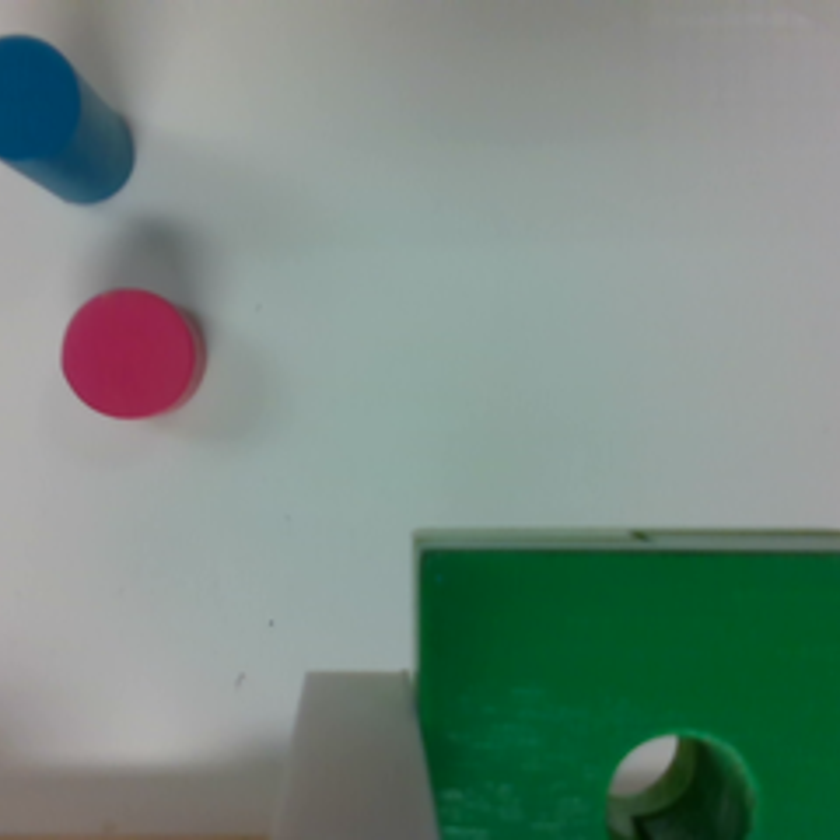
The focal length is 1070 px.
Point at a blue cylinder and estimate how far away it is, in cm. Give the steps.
Pixel: (29, 110)
Edge pixels: (7, 162), (84, 85)
Span in pixels = sqrt((84 - 7)**2 + (162 - 85)**2) = 109 px
Physical span ~ 2.5 cm
Distance = focal length * physical span / span in pixels = 1070 * 2.5 / 109 = 24.5 cm
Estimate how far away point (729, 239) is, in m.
0.314
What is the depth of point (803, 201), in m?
0.314
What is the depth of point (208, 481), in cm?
31.3
